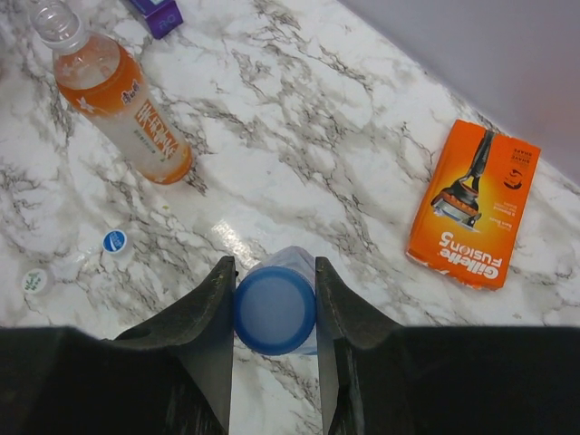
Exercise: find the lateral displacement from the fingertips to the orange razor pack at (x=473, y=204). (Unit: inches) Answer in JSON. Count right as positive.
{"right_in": 8.1}
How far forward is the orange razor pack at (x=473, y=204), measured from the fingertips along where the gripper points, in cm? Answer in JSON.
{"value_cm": 17.8}
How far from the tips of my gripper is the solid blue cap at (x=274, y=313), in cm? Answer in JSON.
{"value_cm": 2.9}
